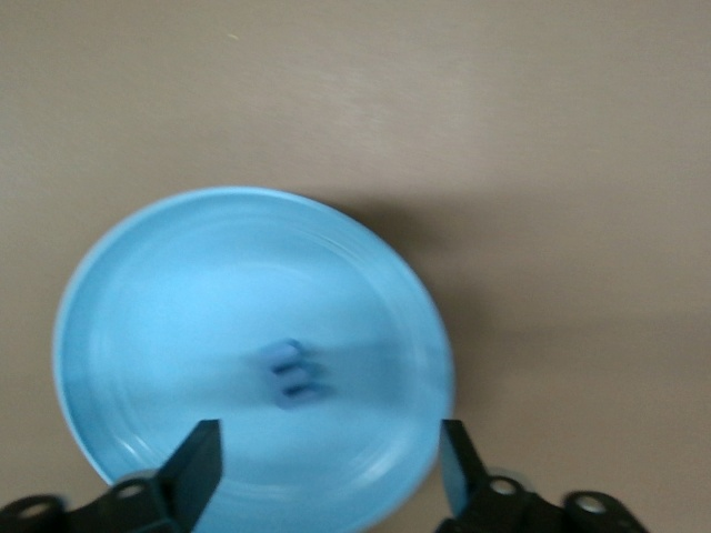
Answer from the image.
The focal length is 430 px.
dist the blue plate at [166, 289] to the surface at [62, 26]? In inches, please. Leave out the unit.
5
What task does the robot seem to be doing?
Picking up or placing a small item
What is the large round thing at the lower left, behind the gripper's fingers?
A light blue plate
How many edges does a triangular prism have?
Nine
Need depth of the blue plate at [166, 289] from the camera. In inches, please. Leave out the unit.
9
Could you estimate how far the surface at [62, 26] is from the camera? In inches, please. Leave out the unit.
8
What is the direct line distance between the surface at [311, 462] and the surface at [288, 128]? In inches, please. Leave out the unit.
7
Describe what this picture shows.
A small blue object sits on a light blue plate on a plain tan surface, with two black gripper fingers reaching in from the bottom.
